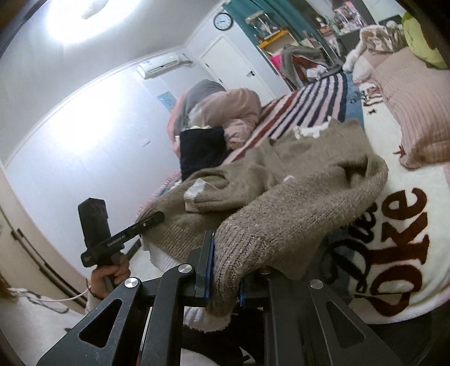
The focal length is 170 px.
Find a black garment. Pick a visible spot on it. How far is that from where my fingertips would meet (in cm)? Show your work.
Where the fingertips would meet: pixel (222, 239), depth ~ 12.9 cm
Black garment: pixel (202, 147), depth ~ 82.9 cm
Ahead = object depth - fingertip depth = 82.9 - 12.9 = 70.0 cm
Right of the fingertips ~ -9.1 cm
Down from the fingertips ~ -25.1 cm
Straight-line distance = sqrt(ahead**2 + right**2 + down**2) = sqrt(70.0**2 + (-9.1)**2 + (-25.1)**2) = 74.9 cm
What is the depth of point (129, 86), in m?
2.195
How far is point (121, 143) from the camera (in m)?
2.136
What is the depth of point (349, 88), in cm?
52.8
